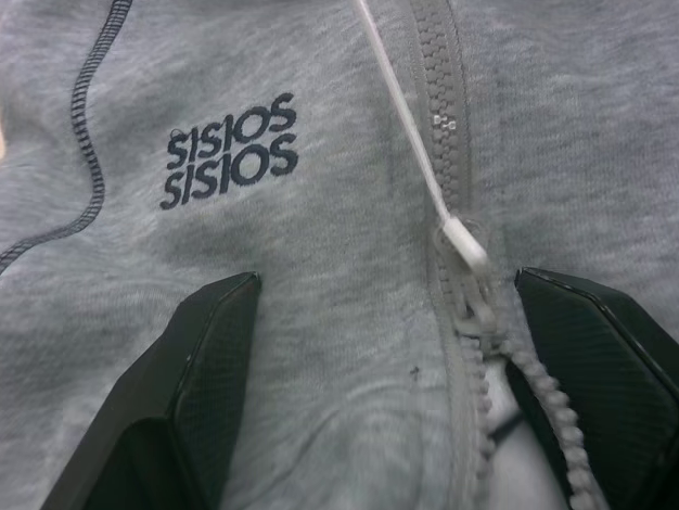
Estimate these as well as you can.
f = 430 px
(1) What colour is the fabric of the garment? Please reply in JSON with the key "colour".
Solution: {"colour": "grey"}
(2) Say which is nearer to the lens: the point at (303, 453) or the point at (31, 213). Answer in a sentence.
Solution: Of the point at (303, 453) and the point at (31, 213), nearest the camera position is the point at (303, 453).
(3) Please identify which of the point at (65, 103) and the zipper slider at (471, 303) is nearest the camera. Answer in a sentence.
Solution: Comparing the point at (65, 103) with the zipper slider at (471, 303), the nearer to the camera is the zipper slider at (471, 303).
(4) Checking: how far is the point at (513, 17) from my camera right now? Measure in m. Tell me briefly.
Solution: The point at (513, 17) lies at roughly 0.110m from the camera.
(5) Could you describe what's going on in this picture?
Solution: A grey garment fills the view, with dark embroidered lettering on one side and a chunky zip running down it. A pale cord with a white end hangs from the zip, which is open at the lower part of the picture. Two black gripper fingers reach in from the bottom, one on each side of the zip.
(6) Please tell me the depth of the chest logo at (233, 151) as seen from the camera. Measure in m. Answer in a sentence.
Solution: The chest logo at (233, 151) appears at a camera distance of 0.114m.
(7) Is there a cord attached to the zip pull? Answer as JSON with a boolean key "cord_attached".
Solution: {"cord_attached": true}
